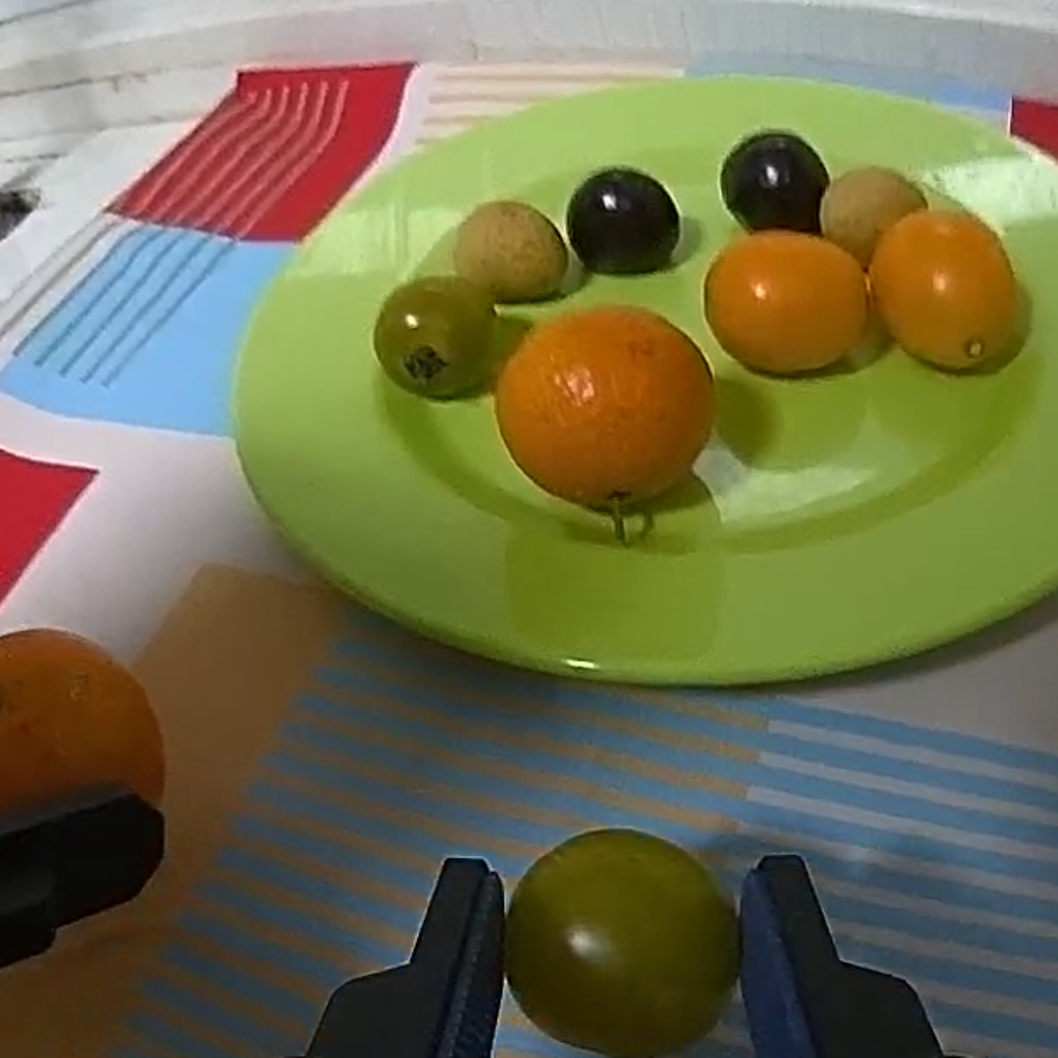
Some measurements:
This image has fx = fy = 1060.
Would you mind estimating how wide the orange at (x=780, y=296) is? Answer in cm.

3.5 centimetres

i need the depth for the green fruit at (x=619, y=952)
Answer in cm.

11.0 centimetres

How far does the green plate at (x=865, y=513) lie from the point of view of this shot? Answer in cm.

19.5 centimetres

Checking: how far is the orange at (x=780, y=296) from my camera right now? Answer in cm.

21.0 centimetres

